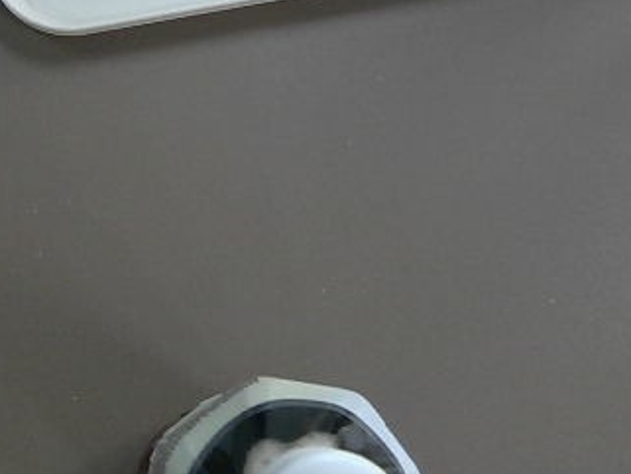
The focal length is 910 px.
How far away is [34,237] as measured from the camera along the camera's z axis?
0.37 m

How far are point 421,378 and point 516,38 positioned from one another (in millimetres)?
172

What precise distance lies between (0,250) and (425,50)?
0.702ft

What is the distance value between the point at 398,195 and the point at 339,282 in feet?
0.16

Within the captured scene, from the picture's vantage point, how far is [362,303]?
0.40 metres

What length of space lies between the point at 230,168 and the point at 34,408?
0.420 ft

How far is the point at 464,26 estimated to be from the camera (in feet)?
1.44

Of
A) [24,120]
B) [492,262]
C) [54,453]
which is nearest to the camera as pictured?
[54,453]

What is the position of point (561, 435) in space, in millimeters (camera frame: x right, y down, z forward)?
(104, 84, 406)

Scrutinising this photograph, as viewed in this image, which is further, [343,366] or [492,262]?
[492,262]

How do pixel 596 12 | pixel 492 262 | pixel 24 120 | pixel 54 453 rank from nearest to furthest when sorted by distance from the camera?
pixel 54 453 < pixel 24 120 < pixel 492 262 < pixel 596 12

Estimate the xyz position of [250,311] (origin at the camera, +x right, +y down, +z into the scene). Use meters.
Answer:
(-0.027, 0.031, 0.388)

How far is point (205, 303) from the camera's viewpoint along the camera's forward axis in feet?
1.26

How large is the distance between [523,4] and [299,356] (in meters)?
0.21

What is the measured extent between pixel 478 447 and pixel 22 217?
0.701 feet

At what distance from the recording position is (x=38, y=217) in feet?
1.24

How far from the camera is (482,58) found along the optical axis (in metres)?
0.44

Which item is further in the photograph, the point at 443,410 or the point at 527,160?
the point at 527,160

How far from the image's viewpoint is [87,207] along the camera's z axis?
38.2 cm

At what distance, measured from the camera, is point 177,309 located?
1.252 feet

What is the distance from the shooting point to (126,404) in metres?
0.37

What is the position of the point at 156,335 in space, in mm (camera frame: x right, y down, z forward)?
(-65, 40, 377)

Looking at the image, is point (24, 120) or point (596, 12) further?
point (596, 12)
